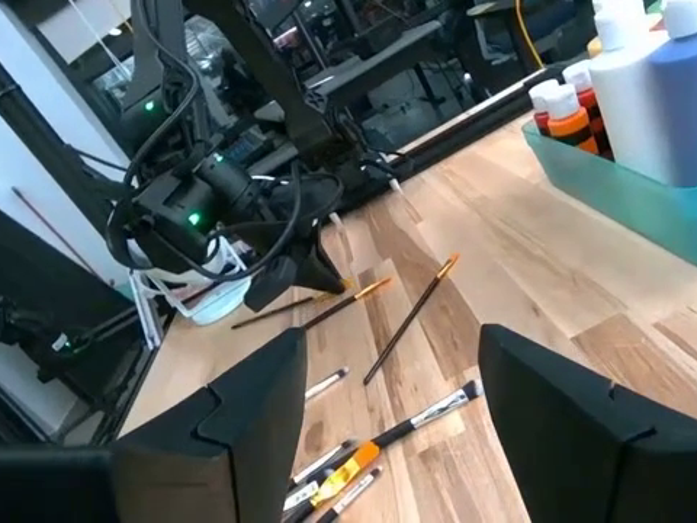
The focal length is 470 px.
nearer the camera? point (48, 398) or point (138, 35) point (138, 35)
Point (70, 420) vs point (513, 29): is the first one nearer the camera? nope
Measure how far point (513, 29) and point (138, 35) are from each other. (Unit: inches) 90.3 in
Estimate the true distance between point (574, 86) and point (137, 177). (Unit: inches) 16.9 in
